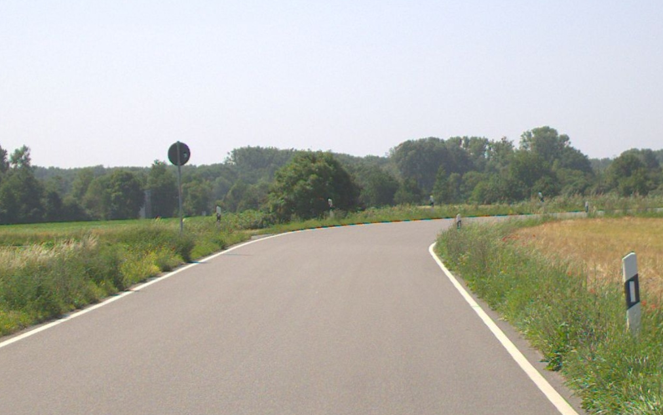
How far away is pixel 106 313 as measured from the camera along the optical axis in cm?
3007

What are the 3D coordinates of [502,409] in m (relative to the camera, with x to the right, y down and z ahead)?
(1.26, 1.47, 16.45)

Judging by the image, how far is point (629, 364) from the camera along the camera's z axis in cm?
1563

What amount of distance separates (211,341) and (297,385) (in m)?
5.87

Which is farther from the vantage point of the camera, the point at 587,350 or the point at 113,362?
the point at 113,362

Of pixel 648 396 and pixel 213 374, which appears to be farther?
pixel 213 374

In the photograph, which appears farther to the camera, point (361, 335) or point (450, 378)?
point (361, 335)

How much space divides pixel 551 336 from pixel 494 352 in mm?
1592

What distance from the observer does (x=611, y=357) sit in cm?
1658

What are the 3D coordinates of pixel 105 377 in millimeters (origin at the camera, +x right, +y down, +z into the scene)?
(-1986, 1480, 19746)

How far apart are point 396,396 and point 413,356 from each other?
437cm

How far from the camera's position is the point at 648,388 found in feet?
48.5

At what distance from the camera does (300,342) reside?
2400cm

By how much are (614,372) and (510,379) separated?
3.62 meters

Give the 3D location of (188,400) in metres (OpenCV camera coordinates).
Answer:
(-1.10, 1.48, 17.38)

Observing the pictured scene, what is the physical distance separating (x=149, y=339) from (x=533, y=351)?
4.35 meters

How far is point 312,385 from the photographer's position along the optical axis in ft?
60.8

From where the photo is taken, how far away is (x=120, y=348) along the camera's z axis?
76.5 feet

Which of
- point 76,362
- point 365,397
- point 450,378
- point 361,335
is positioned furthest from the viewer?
point 361,335

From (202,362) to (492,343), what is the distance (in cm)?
390

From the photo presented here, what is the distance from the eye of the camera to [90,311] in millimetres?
29634

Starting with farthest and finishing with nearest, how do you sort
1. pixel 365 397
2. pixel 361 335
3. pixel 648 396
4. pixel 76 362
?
pixel 361 335, pixel 76 362, pixel 365 397, pixel 648 396

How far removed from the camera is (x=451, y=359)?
21.3 m
